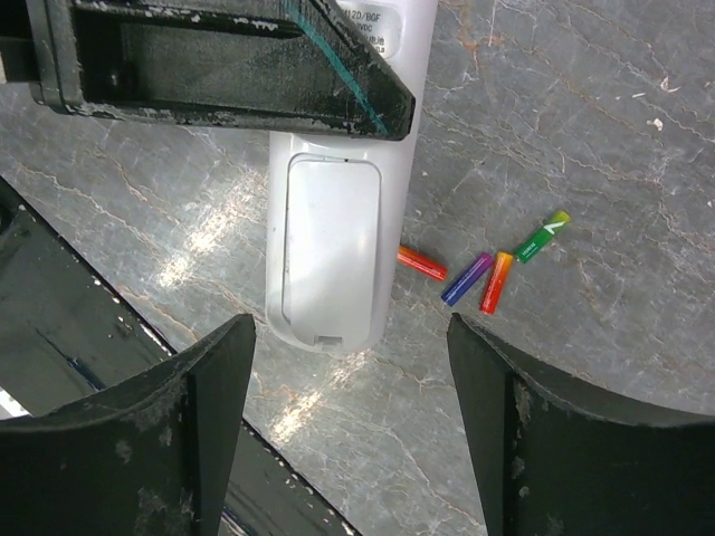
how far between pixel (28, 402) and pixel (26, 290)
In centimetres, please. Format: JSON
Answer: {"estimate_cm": 8.7}
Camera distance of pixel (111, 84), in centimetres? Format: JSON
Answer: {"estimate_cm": 10.6}
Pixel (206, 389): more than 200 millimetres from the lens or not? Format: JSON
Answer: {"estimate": false}
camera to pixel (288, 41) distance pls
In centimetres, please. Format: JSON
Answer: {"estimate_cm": 10.7}
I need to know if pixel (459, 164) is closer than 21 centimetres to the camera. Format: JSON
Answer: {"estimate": false}
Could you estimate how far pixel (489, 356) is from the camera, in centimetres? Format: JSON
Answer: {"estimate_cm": 10.3}
